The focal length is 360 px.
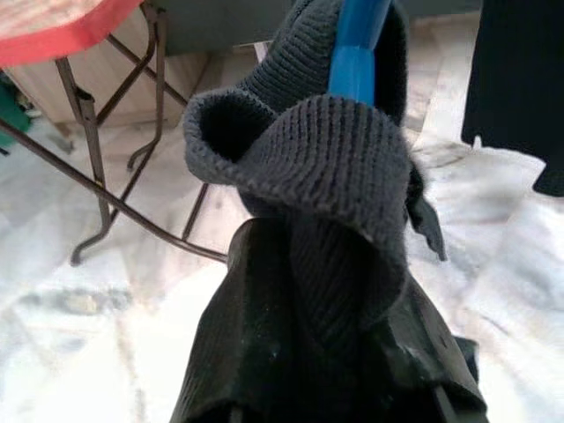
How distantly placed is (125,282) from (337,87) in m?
1.031

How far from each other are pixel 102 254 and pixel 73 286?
0.116 metres

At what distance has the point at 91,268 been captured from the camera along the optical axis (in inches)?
40.64

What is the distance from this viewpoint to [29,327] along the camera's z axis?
0.944 meters

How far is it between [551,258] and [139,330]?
3.216 feet

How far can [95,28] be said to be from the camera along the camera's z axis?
0.977 feet

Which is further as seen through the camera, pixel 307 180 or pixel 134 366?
pixel 134 366

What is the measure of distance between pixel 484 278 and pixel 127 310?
0.872 m

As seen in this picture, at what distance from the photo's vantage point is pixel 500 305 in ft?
2.462

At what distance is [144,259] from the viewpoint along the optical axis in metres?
1.014

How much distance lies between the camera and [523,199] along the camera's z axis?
2.939 ft

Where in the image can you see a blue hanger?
(357, 48)

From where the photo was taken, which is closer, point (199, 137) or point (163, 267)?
point (199, 137)

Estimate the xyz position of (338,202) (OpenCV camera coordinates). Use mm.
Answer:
(9, -2, 62)

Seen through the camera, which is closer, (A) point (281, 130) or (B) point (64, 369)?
(A) point (281, 130)

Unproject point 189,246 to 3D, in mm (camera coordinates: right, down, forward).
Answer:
(-231, 83, 855)

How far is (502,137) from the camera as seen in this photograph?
794 mm

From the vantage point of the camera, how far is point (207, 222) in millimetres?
1051
